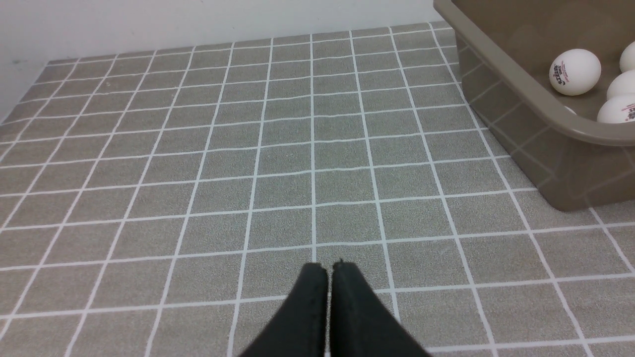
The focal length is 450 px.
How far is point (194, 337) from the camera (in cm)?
25.5
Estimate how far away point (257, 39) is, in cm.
54.8
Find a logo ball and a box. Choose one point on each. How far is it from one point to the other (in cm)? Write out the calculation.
Logo ball: at (574, 71), depth ≈ 37.8 cm
Box: at (501, 70), depth ≈ 27.9 cm
Difference across the image ≈ 10.4 cm
Depth difference = 37.8 − 27.9 = 9.9 cm
Straight-line distance = √(difference across the image² + depth difference²) = √(10.4² + 9.9²) = 14.4 cm
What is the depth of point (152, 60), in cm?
53.0
